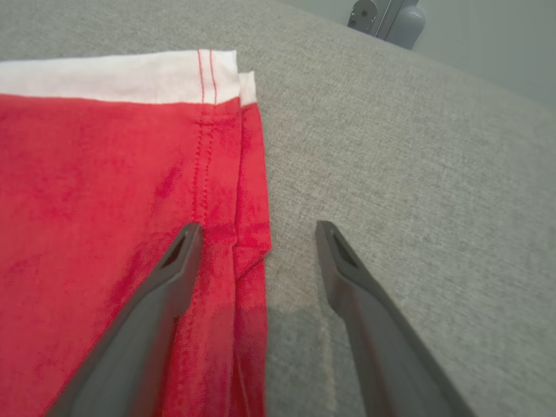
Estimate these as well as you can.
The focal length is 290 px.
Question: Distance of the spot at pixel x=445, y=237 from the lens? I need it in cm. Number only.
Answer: 12.1

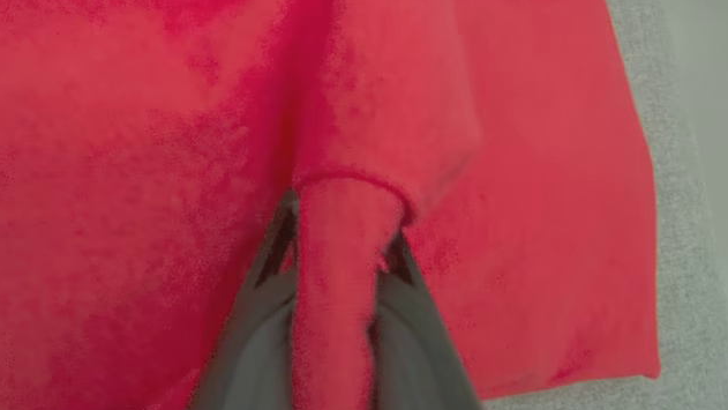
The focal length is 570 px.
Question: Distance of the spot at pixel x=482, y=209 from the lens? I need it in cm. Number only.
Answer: 16.8

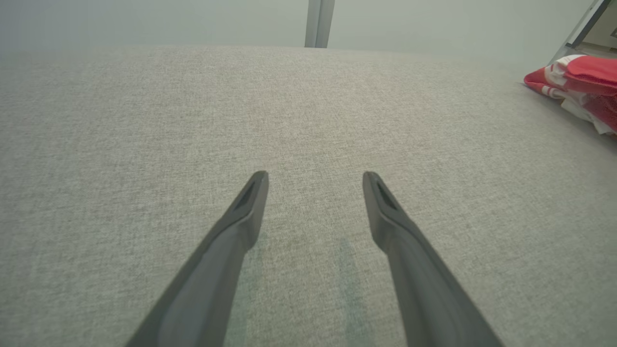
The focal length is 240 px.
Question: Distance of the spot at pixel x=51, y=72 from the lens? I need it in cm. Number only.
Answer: 20.1

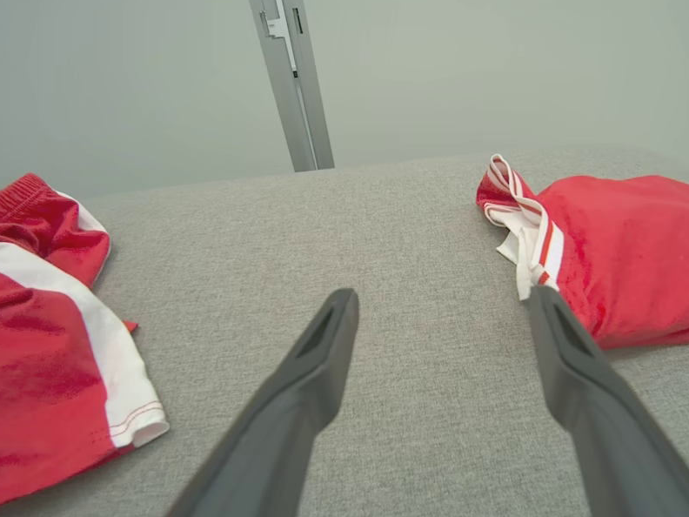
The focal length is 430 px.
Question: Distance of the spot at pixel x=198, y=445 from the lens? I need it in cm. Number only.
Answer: 21.3

